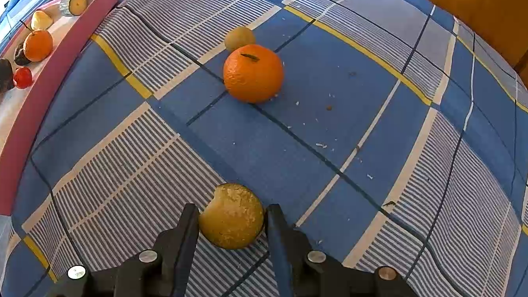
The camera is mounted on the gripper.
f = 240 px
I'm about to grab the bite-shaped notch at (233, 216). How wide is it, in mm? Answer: Something like 29 millimetres.
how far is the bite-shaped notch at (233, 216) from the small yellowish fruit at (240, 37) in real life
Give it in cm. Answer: Around 13.0 centimetres, point to point.
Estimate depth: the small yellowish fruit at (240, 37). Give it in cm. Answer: Maybe 17.0 centimetres.
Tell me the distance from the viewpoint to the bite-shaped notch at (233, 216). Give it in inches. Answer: Approximately 4.3 inches.
